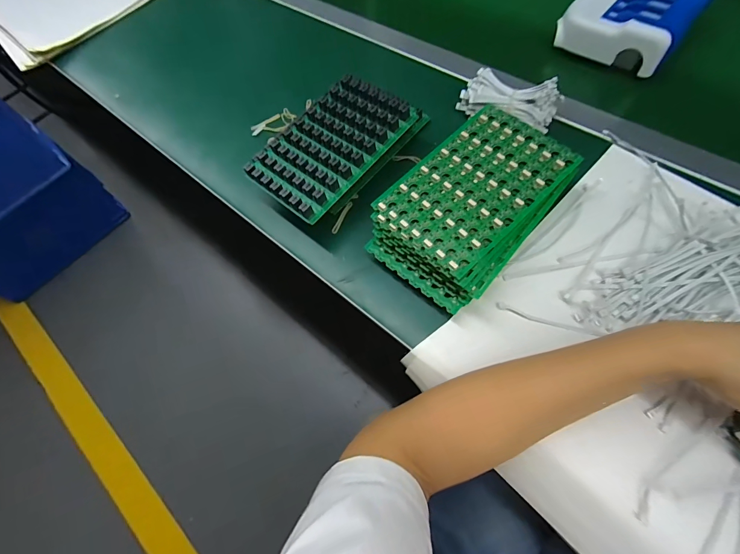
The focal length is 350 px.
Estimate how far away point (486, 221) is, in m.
0.345
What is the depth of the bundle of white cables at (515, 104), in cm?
43.7
